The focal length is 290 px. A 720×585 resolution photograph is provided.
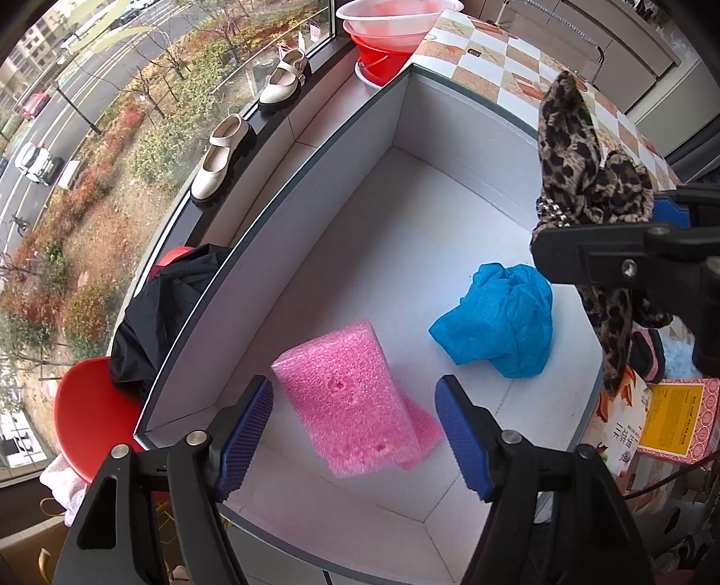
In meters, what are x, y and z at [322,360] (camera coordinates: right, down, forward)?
(-0.015, 0.026, 0.108)

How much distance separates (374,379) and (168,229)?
705 millimetres

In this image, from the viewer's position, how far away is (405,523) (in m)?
0.166

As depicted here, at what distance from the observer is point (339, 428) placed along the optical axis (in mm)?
104

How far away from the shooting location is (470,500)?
157 millimetres

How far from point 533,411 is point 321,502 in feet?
0.516

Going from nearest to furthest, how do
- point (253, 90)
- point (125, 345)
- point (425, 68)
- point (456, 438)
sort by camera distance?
point (456, 438)
point (425, 68)
point (125, 345)
point (253, 90)

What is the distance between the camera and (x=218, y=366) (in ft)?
0.520

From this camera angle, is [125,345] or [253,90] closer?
[125,345]

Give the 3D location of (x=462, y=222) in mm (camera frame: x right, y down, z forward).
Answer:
(88, -61, 232)

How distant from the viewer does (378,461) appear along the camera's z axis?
0.102 m

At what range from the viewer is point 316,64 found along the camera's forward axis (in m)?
0.729

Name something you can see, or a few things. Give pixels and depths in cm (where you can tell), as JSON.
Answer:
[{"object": "box", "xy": [314, 152]}, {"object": "foam block", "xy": [346, 399], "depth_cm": 10.6}, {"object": "crumpled cloth", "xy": [500, 319], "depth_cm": 16.7}]

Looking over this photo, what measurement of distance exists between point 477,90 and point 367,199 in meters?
0.240

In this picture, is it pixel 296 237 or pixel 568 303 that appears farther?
pixel 568 303

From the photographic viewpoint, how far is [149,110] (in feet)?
5.866

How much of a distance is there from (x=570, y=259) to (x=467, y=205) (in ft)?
0.589

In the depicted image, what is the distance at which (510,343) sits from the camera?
0.545 ft
